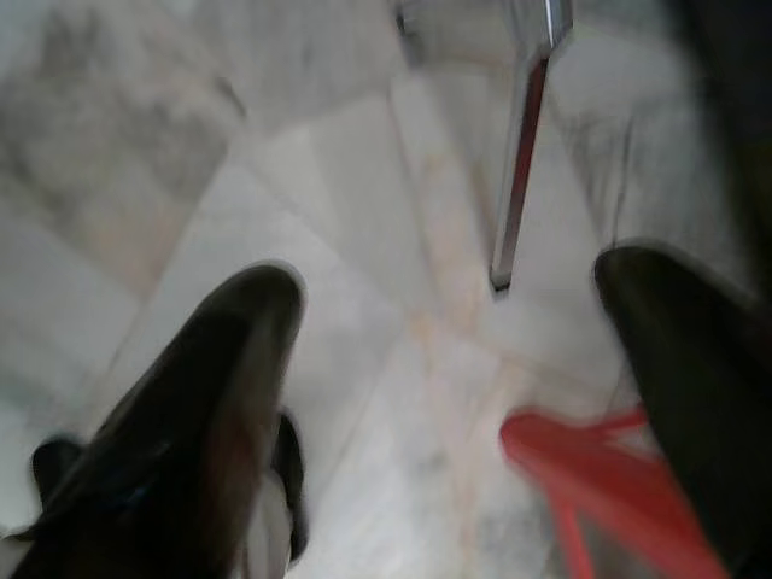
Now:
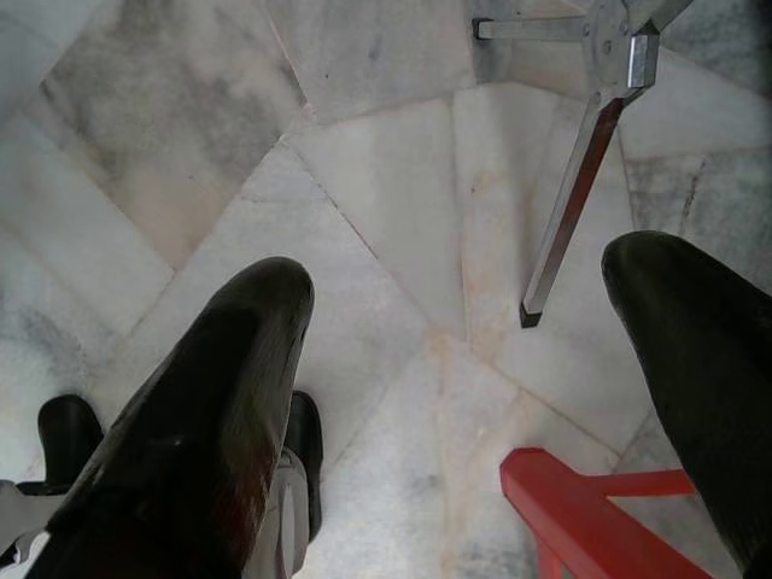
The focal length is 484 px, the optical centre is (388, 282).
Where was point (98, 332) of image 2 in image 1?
[74, 376]
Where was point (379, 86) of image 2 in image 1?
[316, 87]
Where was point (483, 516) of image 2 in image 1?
[490, 486]
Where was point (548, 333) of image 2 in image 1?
[520, 297]
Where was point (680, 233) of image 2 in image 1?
[625, 182]
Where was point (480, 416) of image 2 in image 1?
[470, 389]
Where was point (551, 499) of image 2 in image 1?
[552, 452]
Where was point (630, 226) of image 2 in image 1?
[577, 182]
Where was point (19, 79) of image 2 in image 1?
out of view
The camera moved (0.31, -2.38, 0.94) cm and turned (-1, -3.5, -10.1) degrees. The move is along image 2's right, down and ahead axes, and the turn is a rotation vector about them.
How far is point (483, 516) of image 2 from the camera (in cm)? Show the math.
Same point in image 1: (490, 486)
Lens distortion: small
Without the rotation = (490, 486) rotated by (1, 3.5, 10.1) degrees = (483, 496)
Parallax in y = 496 - 516 = -20 px
Pixels from centre = 496 - 282 = 214 px
Depth = (focal length · move down - pixels from centre · move ahead) / parallax = (484 · (-2.38) - 214 · 0.94) / (-20) = (-1151.92 - 201.16) / (-20) = -1353.08 / (-20) = 67.7 cm
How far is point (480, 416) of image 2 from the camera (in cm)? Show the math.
Same point in image 1: (470, 389)
Lens distortion: small
Without the rotation = (470, 389) rotated by (1, 3.5, 10.1) degrees = (481, 397)
Parallax in y = 397 - 416 = -19 px
Pixels from centre = 397 - 282 = 115 px
Depth = (focal length · move down - pixels from centre · move ahead) / parallax = (484 · (-2.38) - 115 · 0.94) / (-19) = (-1151.92 - 108.1) / (-19) = -1260.02 / (-19) = 66.3 cm
